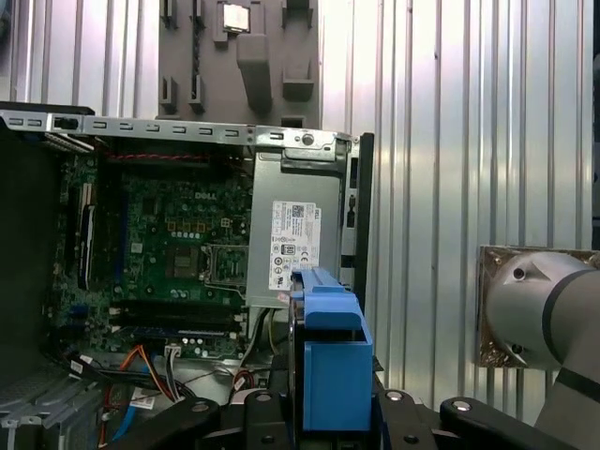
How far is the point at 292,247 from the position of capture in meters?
0.326

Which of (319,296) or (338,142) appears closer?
(319,296)

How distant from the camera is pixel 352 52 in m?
0.500

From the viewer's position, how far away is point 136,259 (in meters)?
0.460

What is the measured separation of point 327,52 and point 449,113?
184mm

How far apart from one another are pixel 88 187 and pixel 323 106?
1.026 ft

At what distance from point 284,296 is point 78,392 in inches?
9.67

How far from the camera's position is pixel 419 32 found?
1.653 feet

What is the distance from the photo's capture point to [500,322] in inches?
18.12

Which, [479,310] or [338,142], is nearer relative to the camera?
[338,142]

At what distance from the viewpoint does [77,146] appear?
422mm

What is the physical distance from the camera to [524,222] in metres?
0.501

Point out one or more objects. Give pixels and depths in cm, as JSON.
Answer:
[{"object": "disk", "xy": [330, 356], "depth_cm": 10.9}]

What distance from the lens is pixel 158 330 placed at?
44.2cm

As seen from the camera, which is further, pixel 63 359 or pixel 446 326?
pixel 446 326

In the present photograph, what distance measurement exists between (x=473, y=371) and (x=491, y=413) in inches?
17.75

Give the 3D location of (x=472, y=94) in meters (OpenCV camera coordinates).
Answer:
(0.239, -0.184, 0.503)

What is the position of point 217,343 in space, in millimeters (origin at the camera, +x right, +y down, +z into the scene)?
(-99, 142, 460)
